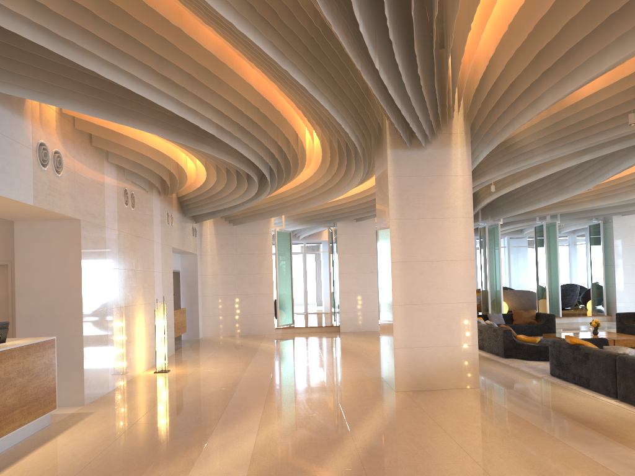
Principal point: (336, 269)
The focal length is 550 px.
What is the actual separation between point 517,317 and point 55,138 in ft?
39.4

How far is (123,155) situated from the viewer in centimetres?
887

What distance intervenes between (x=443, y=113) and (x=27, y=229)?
6.14 meters

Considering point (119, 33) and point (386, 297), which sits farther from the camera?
point (386, 297)

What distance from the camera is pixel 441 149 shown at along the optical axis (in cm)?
809

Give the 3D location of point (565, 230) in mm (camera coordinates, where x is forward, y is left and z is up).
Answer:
(24320, -10141, 1720)

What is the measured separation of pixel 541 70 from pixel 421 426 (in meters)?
3.93

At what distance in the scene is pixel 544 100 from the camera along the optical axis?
6203 mm

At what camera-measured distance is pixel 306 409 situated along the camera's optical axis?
22.9 ft

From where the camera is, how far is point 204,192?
13.4 metres

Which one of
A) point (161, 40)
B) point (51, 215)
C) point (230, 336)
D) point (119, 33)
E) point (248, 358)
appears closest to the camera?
point (119, 33)

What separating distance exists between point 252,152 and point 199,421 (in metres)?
4.09

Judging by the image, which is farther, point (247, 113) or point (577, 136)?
point (577, 136)

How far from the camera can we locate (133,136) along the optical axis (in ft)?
27.7

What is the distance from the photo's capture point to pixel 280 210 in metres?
15.1

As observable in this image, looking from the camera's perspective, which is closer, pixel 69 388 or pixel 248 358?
pixel 69 388

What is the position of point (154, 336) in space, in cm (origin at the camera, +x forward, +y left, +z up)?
(1148, 381, -139)

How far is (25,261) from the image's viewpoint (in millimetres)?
7624

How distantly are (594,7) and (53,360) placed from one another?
6.83m

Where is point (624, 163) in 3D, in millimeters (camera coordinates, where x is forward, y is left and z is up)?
(9956, -5207, 1916)

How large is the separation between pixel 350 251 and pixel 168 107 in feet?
39.4

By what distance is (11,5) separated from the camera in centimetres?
383

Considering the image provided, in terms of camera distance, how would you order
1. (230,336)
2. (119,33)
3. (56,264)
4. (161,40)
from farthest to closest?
(230,336) > (56,264) > (161,40) > (119,33)
